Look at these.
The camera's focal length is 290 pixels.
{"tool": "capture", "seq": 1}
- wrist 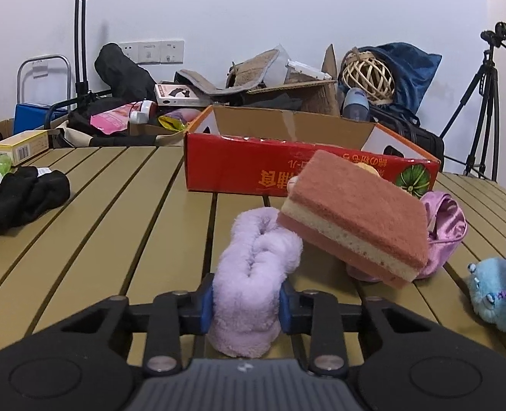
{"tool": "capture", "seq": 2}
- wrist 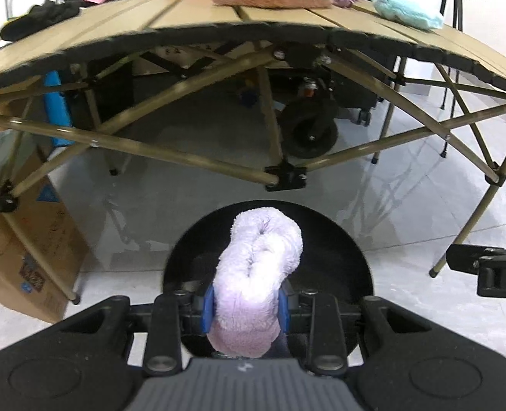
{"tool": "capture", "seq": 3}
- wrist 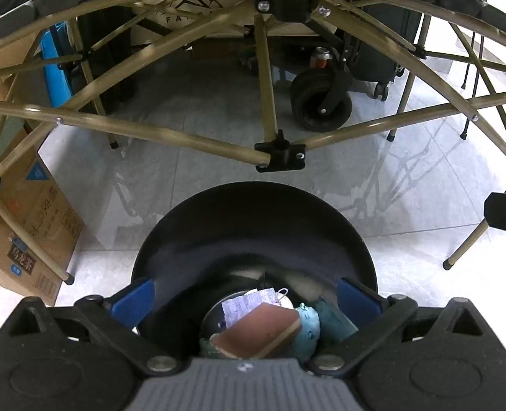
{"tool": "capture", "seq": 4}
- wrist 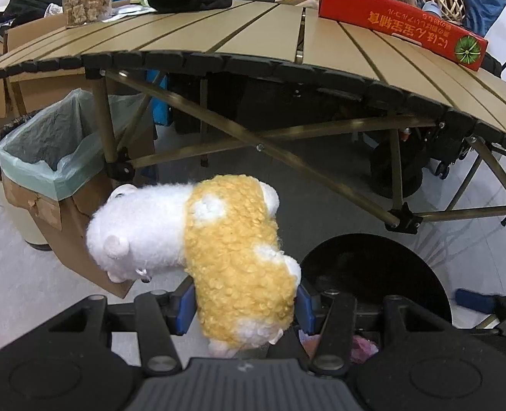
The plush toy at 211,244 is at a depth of 131mm.
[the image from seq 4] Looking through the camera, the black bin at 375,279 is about 402mm away.
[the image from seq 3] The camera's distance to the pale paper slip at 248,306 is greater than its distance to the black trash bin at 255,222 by 89mm.
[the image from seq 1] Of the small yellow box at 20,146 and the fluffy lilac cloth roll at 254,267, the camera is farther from the small yellow box.
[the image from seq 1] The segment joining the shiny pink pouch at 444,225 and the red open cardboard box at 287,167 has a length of 183mm.
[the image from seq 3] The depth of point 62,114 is 204mm.
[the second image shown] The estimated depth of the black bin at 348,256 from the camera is 317mm.
